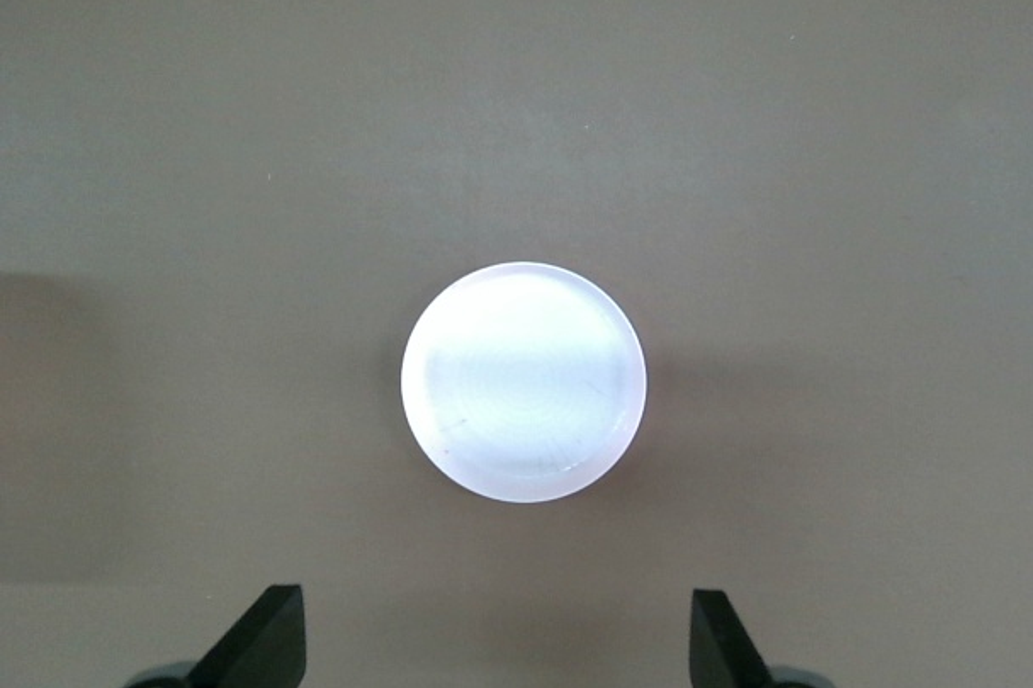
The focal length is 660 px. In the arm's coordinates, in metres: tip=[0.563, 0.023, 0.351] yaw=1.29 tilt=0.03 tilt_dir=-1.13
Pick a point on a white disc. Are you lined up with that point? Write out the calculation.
White disc: at (522, 376)
Going straight down, the gripper lands at: (540, 381)
Gap right in the picture: about -0.014 m
Gap up in the picture: about 0.004 m
Picture right, in the arm's axes = (cos(yaw), sin(yaw)) = (cos(1.29), sin(1.29)) = (0.277, 0.961)
Picture up, in the arm's axes = (-sin(yaw), cos(yaw)) = (-0.961, 0.277)
Move = gap right * picture right + gap up * picture up = -0.014 * (0.277, 0.961) + 0.004 * (-0.961, 0.277) = (-0.008, -0.012) m
Goal = tip + move = (0.563, 0.023) + (-0.008, -0.012) = (0.555, 0.011) m
Length of the move = sqrt((-0.008)^2 + (-0.012)^2) = 0.014 m
Lined up (within 0.02 m)? 0.014 < 0.02, so yes
